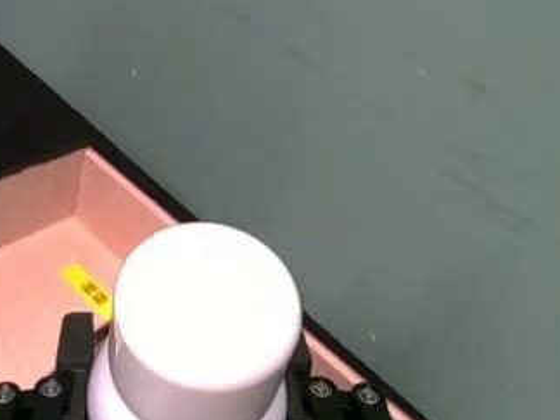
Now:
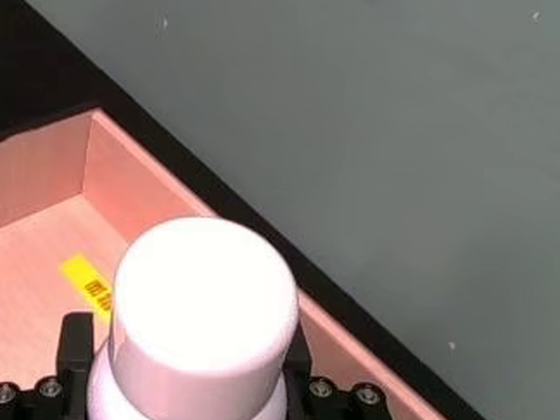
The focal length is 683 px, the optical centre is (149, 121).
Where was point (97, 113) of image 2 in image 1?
[89, 150]
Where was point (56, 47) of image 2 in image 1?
[36, 91]
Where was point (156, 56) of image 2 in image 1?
[126, 100]
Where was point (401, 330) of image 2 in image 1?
[333, 326]
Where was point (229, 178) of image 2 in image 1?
[189, 204]
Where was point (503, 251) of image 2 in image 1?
[406, 256]
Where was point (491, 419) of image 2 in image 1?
[404, 394]
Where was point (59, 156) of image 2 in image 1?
[58, 185]
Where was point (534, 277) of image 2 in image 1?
[429, 275]
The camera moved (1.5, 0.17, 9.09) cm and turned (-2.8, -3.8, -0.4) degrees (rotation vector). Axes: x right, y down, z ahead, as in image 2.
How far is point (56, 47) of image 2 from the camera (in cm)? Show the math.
Same point in image 1: (36, 91)
Lens distortion: small
Corrected for the turn = (36, 91) rotated by (2.8, 3.8, 0.4) degrees = (82, 57)
Parallax in x = 82 - 56 = 26 px
Pixels from centre = 82 - 149 = -67 px
Depth = (focal length * move right - pixels from centre * move ahead) / parallax = (683 * 1.5 - (-67) * 9.09) / 26 = (1024.5 - (-609.03)) / 26 = 1633.53 / 26 = 62.8 cm
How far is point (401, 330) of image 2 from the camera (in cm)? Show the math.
Same point in image 1: (333, 326)
Lens distortion: small
Corrected for the turn = (333, 326) rotated by (2.8, 3.8, 0.4) degrees = (378, 295)
Parallax in y = 295 - 330 = -35 px
Pixels from centre = 295 - 121 = 174 px
Depth = (focal length * move down - pixels from centre * move ahead) / parallax = (683 * 0.17 - 174 * 9.09) / (-35) = (116.11 - 1581.66) / (-35) = -1465.55 / (-35) = 41.9 cm
